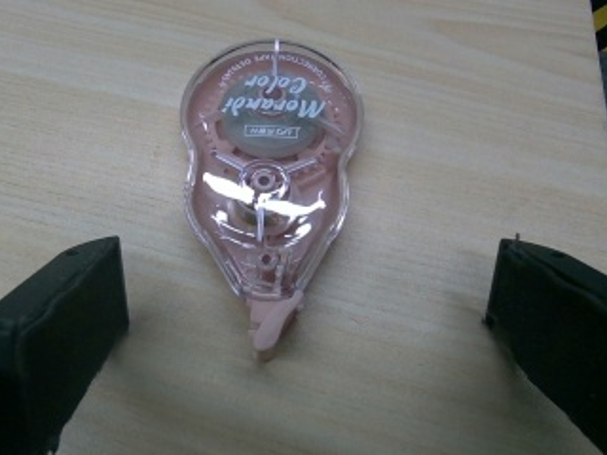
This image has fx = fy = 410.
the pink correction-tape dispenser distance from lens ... 10.5 cm
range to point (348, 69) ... 14.3 cm
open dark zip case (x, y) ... no open dark zip case visible
